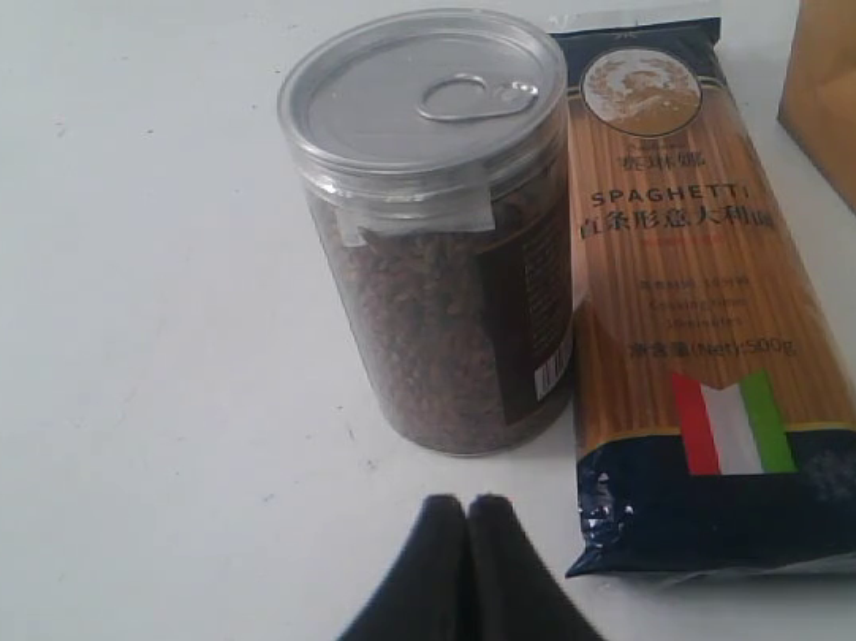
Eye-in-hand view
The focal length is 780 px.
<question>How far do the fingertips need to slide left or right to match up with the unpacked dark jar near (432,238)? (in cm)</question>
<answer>0.7 to the left</answer>
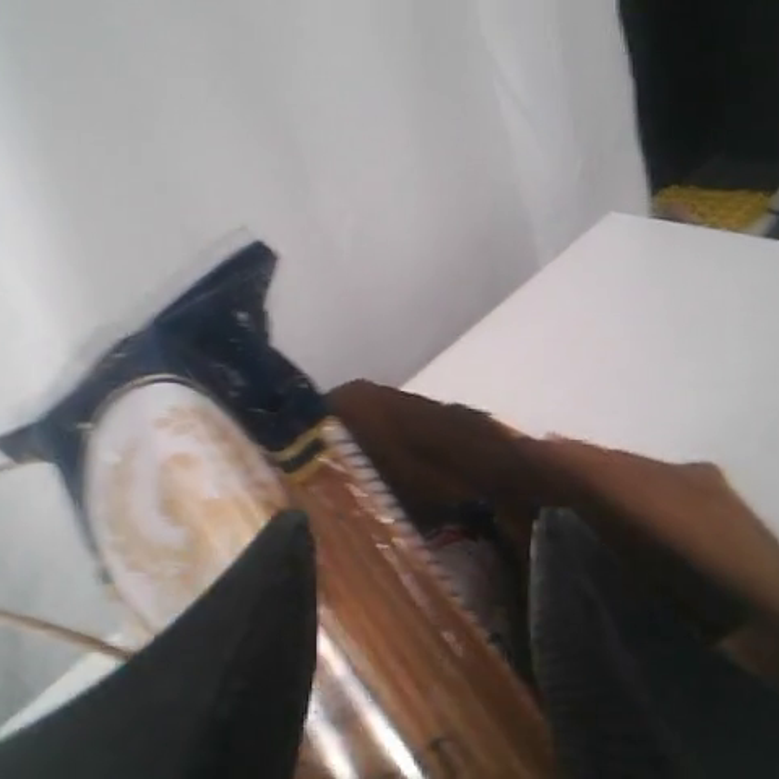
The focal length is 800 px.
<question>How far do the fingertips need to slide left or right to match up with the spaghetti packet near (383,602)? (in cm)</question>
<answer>0.8 to the left</answer>
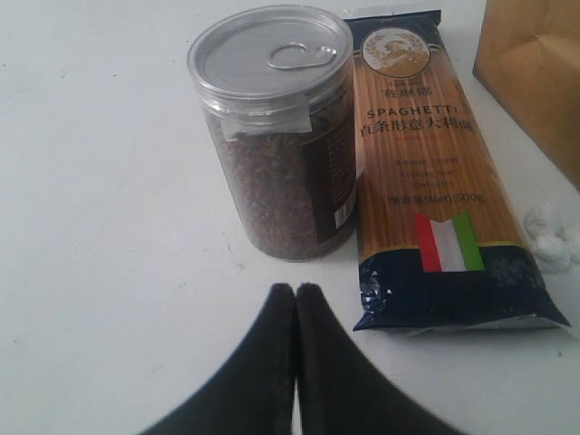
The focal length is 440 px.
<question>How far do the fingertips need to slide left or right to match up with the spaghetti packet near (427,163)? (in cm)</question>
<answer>8.0 to the right</answer>
